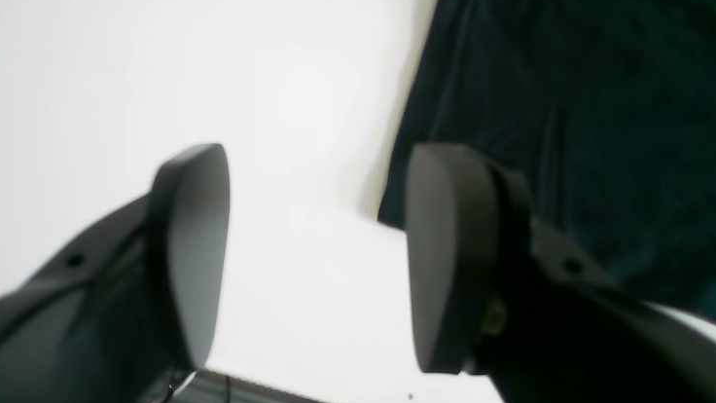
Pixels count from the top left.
Measured from the camera, the spot at pixel column 667, row 295 is 251 mm away.
The camera is separated from the spot at pixel column 53, row 313 by 67 mm.
Of the spot at pixel column 651, row 274 and the spot at pixel column 244, row 238, the camera is closer to the spot at pixel column 244, row 238.
The camera sees the spot at pixel column 401, row 9 at a depth of 257 mm.
The distance from the spot at pixel column 667, row 295 to the spot at pixel column 651, row 274 is 12 mm.
